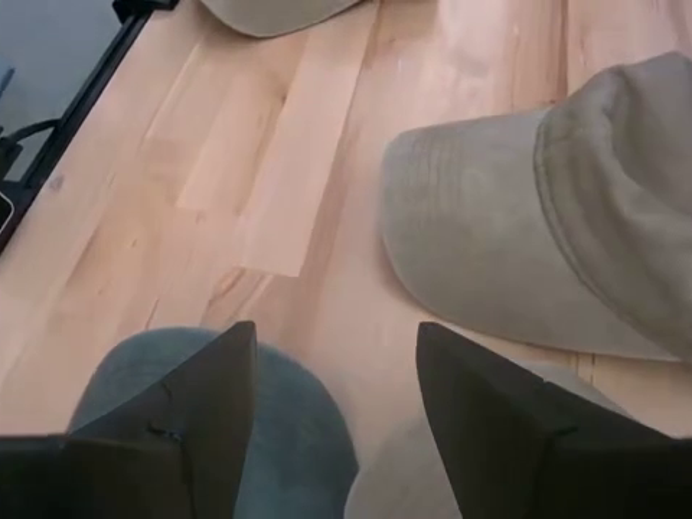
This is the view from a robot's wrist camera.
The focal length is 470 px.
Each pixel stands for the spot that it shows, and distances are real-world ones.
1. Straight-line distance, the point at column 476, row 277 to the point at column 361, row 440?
around 0.093 m
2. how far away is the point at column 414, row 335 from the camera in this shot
around 0.242 m
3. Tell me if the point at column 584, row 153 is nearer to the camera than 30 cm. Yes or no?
yes
